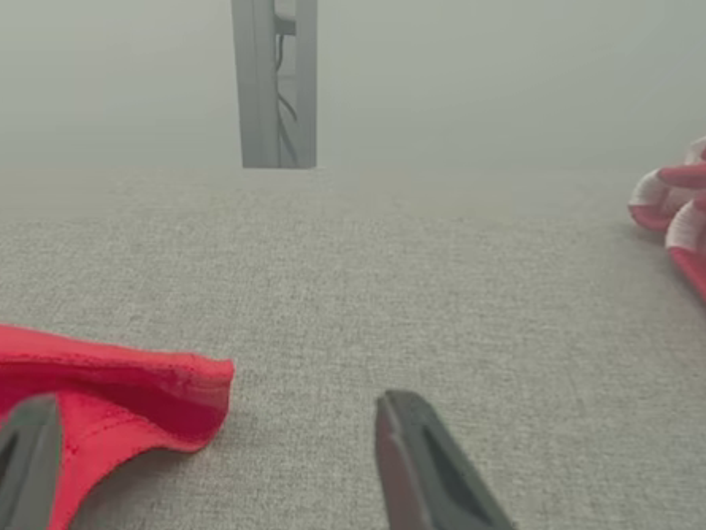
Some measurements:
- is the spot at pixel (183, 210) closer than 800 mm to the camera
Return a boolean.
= true
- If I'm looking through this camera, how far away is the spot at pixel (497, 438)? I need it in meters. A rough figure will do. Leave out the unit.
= 0.24
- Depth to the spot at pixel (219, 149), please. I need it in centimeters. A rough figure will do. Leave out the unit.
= 74
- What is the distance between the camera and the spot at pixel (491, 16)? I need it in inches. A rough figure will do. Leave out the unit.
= 27
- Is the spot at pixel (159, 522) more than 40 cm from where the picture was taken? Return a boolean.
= false
